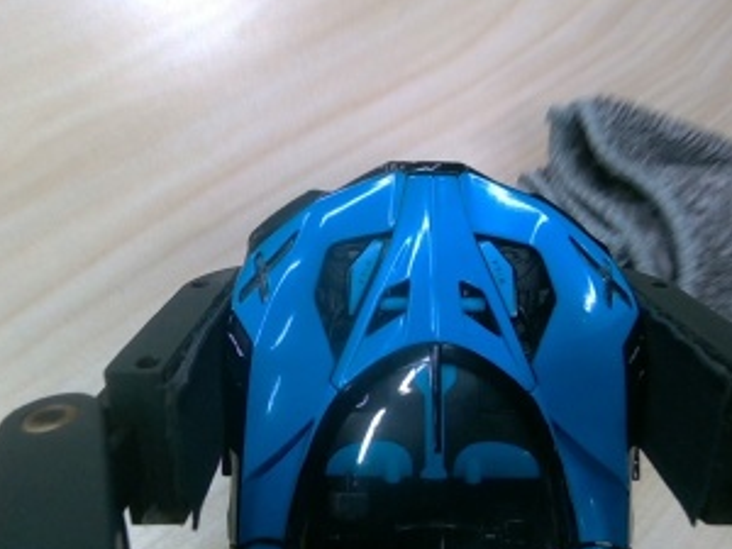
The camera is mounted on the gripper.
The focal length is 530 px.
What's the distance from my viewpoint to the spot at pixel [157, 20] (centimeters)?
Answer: Roughly 19.8 centimeters from the viewpoint.
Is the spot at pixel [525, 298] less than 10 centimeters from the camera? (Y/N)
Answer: Y.
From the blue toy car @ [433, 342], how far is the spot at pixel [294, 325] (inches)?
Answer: 0.8 inches or so.
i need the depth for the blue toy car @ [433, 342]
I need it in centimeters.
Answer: 7.1 centimeters, roughly.
